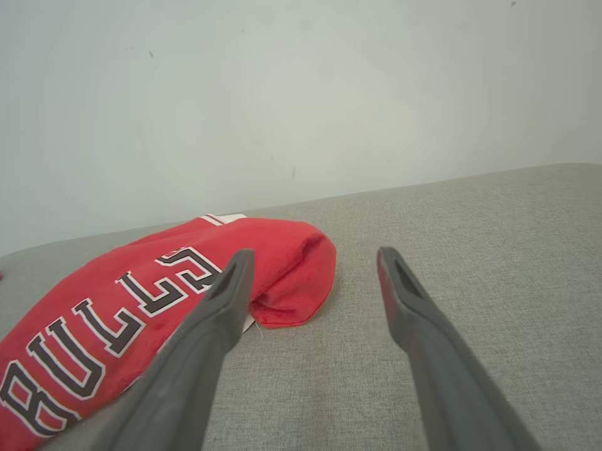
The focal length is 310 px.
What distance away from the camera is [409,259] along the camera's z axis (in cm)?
26.0

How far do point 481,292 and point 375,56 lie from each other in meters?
0.424

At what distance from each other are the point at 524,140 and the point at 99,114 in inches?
30.33

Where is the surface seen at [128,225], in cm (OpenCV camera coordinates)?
(-37.9, 0.1, 70.6)

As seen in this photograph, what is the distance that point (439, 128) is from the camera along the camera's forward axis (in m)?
0.518

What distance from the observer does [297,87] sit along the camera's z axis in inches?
20.90

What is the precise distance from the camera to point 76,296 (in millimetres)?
232

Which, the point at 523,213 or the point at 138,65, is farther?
the point at 138,65

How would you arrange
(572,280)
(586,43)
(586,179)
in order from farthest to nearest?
1. (586,43)
2. (586,179)
3. (572,280)

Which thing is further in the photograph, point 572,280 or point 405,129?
point 405,129

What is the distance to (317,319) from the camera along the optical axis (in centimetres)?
22.4

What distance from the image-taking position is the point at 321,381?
18.1 cm

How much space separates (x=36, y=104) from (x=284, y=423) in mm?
751

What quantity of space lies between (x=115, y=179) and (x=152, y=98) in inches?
7.65

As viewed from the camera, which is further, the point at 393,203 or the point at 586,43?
the point at 586,43

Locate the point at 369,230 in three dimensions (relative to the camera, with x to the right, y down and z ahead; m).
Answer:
(0.074, 0.005, 0.319)

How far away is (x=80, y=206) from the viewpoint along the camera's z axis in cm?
70.5

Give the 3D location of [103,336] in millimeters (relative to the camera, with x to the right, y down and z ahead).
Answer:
(-130, 74, 205)

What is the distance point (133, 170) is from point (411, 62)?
553 millimetres

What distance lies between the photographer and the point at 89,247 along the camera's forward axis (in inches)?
18.61

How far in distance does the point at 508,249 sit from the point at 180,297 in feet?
0.864

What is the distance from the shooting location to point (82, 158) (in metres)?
0.653

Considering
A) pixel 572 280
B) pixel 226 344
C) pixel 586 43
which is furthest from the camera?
pixel 586 43
